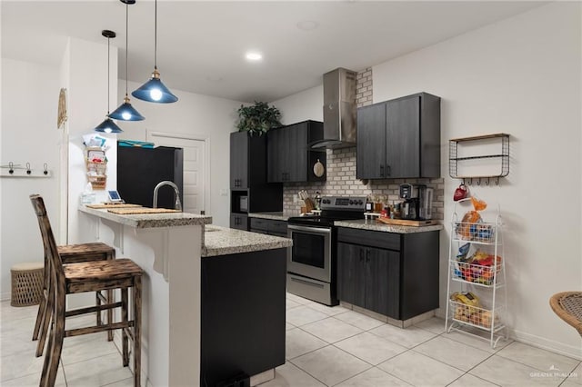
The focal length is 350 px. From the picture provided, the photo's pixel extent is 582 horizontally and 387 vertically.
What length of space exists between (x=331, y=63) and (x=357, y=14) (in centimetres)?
111

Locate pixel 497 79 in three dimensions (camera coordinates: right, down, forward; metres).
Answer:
(1.83, -1.01, 3.12)

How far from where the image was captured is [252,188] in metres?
5.29

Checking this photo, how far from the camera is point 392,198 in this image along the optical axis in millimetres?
4000

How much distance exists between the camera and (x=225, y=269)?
2051 millimetres

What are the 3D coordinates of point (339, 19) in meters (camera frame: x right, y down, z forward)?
(0.42, -1.51, 3.07)

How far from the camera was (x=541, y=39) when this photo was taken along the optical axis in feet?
9.38

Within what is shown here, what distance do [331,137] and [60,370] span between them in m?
3.32

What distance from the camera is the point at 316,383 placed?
7.43 ft

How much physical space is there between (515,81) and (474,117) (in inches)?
16.7

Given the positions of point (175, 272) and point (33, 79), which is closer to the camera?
point (175, 272)

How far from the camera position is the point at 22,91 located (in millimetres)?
4117

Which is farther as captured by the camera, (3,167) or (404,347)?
(3,167)

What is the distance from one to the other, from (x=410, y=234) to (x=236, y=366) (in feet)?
6.28

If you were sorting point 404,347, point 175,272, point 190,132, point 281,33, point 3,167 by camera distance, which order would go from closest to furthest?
point 175,272, point 404,347, point 281,33, point 3,167, point 190,132

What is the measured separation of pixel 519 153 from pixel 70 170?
13.6 ft

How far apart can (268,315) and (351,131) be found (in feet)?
8.68

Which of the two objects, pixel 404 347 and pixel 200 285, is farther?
pixel 404 347

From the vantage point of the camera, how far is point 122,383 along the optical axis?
2244mm

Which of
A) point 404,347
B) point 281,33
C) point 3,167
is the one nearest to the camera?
point 404,347

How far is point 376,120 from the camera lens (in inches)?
148

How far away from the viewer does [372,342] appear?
2902 mm

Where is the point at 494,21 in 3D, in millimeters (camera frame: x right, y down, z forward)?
(1786, -1515, 3109)
